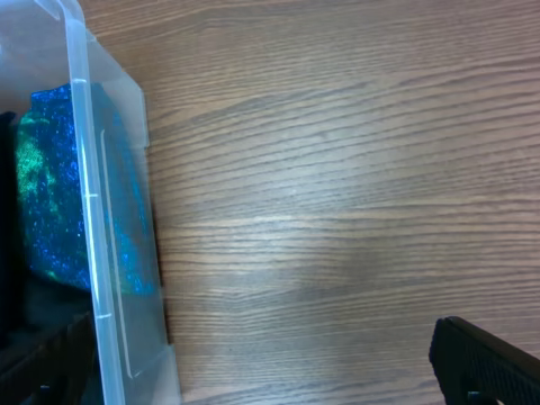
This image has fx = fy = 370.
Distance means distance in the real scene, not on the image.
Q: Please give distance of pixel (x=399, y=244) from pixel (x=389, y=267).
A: 2.3 cm
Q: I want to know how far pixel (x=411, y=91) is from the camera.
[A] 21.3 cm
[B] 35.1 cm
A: B
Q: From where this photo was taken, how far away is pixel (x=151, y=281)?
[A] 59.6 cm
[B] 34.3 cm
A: B
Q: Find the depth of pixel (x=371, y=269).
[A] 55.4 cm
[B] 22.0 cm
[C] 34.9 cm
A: C
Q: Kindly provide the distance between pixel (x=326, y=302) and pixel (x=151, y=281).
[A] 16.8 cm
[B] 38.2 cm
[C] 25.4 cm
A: A
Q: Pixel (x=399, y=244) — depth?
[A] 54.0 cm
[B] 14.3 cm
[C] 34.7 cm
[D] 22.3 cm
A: C
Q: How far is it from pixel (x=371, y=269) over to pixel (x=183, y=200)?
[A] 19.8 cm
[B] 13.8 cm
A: A
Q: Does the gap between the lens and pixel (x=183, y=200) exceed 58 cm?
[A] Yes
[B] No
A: B
